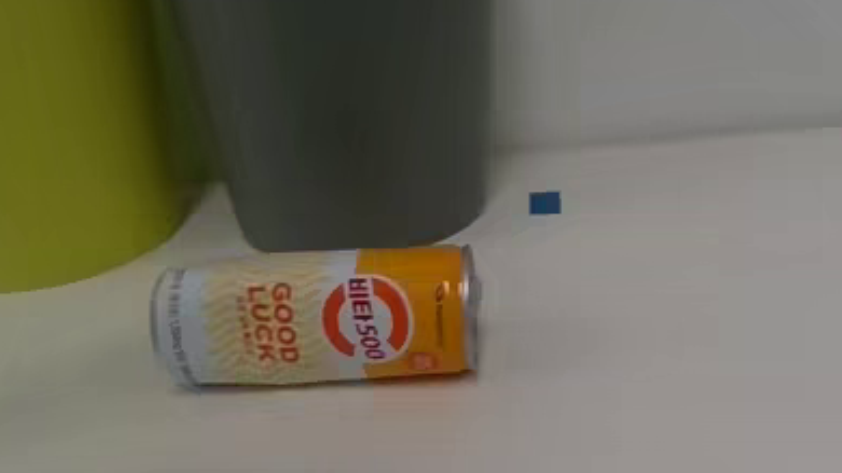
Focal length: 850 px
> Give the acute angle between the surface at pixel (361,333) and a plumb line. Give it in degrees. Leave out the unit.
7
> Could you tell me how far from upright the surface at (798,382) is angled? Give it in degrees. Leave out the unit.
90
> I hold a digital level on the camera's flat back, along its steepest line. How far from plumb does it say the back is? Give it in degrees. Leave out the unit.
23
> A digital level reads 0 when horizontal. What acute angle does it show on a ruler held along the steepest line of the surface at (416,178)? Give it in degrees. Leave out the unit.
86
